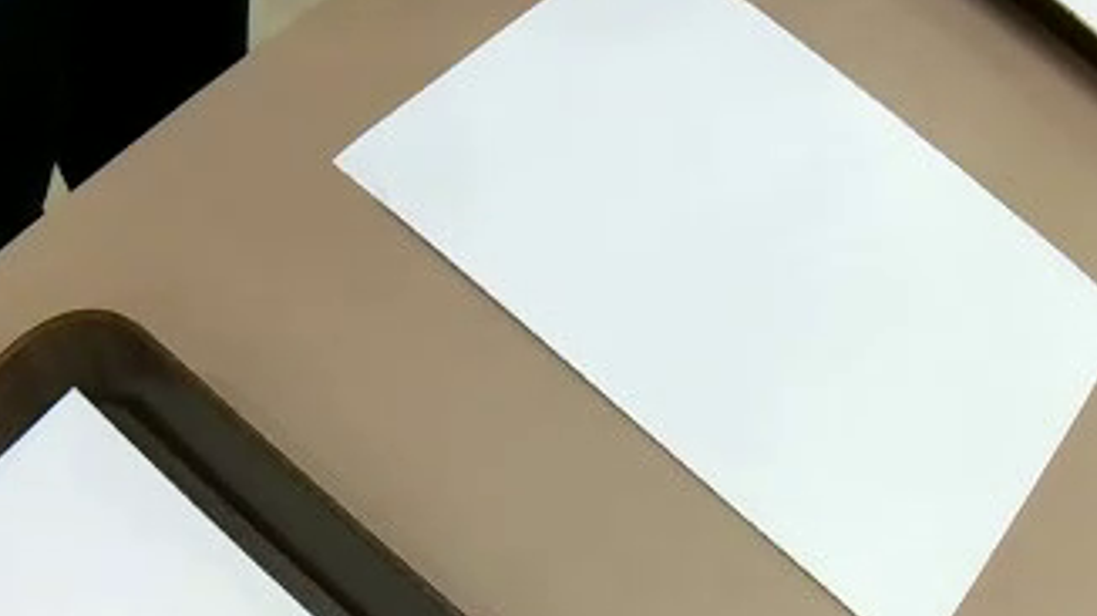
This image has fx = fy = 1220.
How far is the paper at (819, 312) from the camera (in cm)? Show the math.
Real size ≈ 29.6 cm
Opposite edges: (499, 35), (1028, 494)
Size in pixels = √((1028 - 499)² + (494 - 35)²) = 700 px
Depth = focal length × real size / size in pixels = 1220 × 29.6 / 700 = 51.6 cm
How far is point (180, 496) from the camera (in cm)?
39.6
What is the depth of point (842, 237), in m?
0.50
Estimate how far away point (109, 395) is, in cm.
39.9
